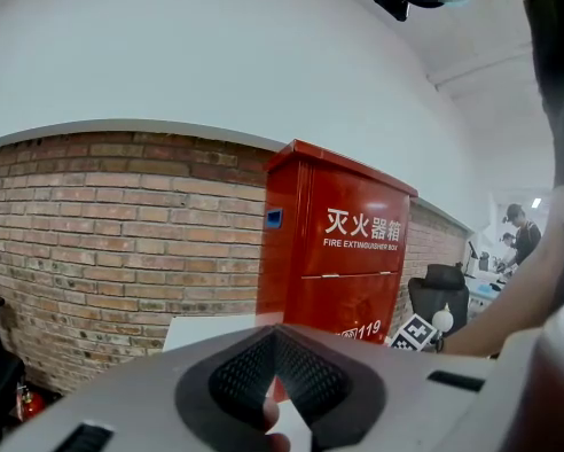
The real-world distance between the spot at pixel x=128, y=172 and the spot at pixel x=151, y=209 is approximately 0.166 metres.
The depth of the spot at pixel x=128, y=172 is 0.491 metres.
Of the two, the spot at pixel x=423, y=208 and the spot at pixel x=328, y=249, the one nearest the camera is the spot at pixel x=328, y=249.
From the lens, the spot at pixel x=151, y=209 is about 0.531 metres away.
